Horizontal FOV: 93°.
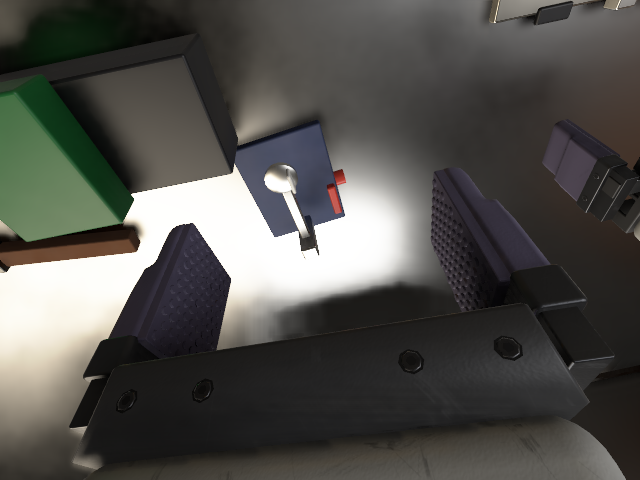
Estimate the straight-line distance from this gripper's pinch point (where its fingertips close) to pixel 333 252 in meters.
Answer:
0.289

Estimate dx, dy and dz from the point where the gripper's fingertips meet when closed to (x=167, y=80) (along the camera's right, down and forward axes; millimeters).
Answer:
(-94, -96, 60)

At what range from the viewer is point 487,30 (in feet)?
0.844

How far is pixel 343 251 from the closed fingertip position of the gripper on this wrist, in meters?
0.292

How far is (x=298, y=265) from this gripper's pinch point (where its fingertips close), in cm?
30.0

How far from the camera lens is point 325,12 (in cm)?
23.2

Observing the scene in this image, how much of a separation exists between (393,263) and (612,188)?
0.279 metres

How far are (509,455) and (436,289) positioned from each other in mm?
507

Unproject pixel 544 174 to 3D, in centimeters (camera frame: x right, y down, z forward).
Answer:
(27.6, -8.1, 37.7)

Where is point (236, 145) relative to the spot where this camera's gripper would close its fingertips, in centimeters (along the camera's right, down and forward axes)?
(-7.3, -8.0, 13.9)

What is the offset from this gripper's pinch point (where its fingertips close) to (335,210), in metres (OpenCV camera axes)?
(0.016, -0.026, 0.177)

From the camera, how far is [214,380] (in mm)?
65

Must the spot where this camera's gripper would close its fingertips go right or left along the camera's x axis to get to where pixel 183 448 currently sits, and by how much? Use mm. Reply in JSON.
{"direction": "left", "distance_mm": 25}

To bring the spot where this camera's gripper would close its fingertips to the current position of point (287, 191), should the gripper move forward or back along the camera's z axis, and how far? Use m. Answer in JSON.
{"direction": "forward", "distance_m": 0.134}

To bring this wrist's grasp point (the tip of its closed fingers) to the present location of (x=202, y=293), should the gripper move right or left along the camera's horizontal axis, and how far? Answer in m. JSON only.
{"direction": "left", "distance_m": 0.045}

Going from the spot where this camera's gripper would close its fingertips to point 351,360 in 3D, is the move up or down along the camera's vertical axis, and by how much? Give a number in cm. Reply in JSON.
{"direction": "down", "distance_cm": 2.8}

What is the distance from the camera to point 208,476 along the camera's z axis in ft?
0.173

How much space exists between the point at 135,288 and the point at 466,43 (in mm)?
307

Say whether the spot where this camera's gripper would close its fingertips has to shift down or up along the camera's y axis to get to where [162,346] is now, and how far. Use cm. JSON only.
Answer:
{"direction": "down", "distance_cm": 3.5}

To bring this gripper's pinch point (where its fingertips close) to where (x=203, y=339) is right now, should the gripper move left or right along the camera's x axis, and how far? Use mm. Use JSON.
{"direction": "left", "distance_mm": 43}
